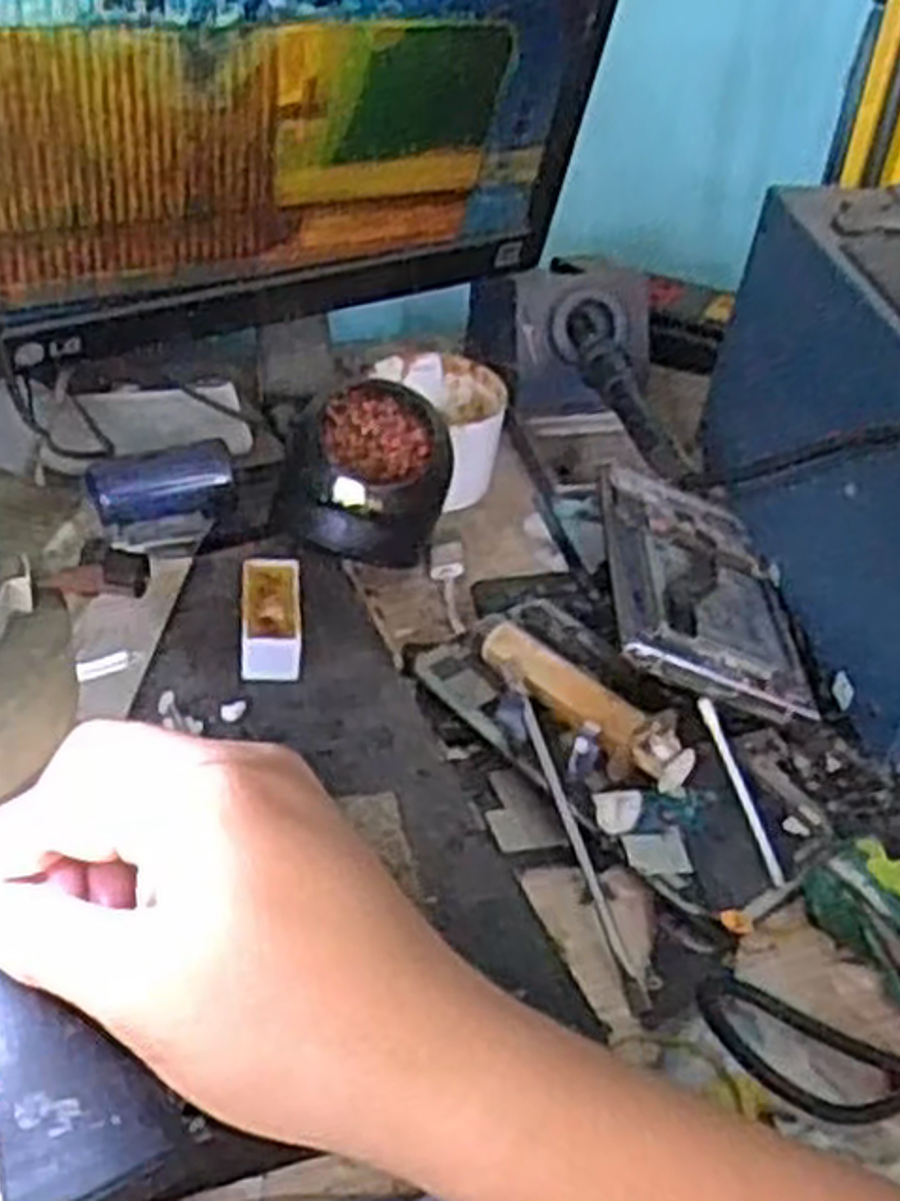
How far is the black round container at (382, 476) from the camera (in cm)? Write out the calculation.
Edges: (364, 379), (364, 564)
Actual size ≈ 7.5 cm
Apparent size = 564 - 379 = 185 px
Focal length ≈ 1350 px
Depth = focal length · actual size / apparent size = 1350 · 7.5 / 185 = 54.7 cm
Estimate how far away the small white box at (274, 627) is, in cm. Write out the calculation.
Edges: (271, 558), (270, 682)
Actual size ≈ 4.5 cm
Apparent size = √((271 - 270)² + (682 - 558)²) = 124 px
Depth = focal length · actual size / apparent size = 1350 · 4.5 / 124 = 49.0 cm
